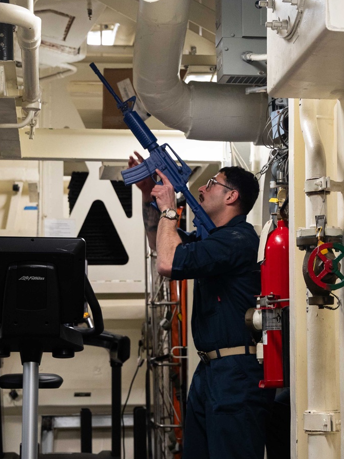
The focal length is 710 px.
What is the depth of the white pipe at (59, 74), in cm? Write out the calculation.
Edges: (39, 78), (76, 67)
Actual span ≈ 27.8 cm
Apparent span = √((76 - 39)² + (78 - 67)²) = 39 px
Depth = focal length × actual span / apparent span = 710 × 27.8 / 39 = 506.1 cm
